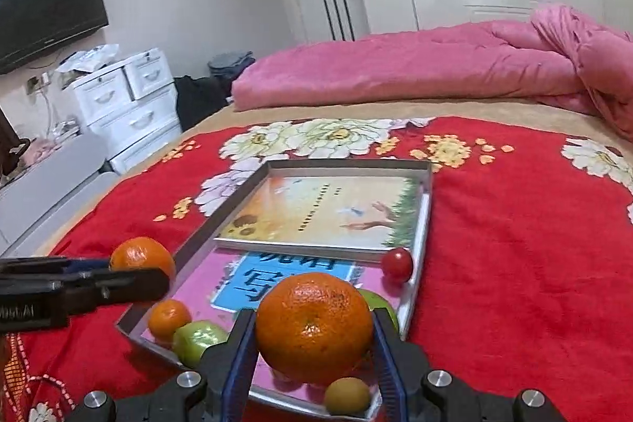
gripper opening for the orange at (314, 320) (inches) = 1.6
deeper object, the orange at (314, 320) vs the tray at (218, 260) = tray
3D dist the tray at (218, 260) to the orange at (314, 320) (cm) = 24.8
